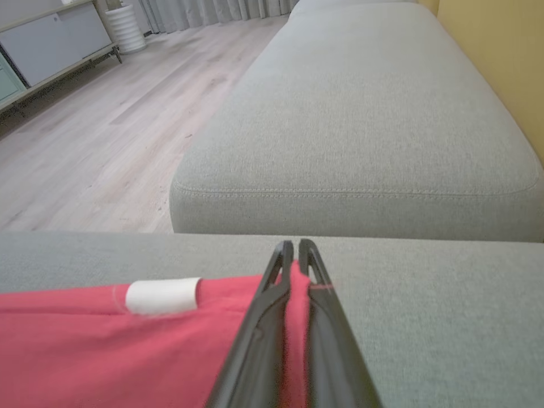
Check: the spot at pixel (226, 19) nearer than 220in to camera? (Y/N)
Y.
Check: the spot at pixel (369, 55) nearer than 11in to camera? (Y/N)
N.
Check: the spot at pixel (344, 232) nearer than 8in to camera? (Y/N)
N.
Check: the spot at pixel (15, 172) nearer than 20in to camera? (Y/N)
N.
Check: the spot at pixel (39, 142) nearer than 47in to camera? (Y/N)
N.
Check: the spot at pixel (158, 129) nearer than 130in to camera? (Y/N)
Y.
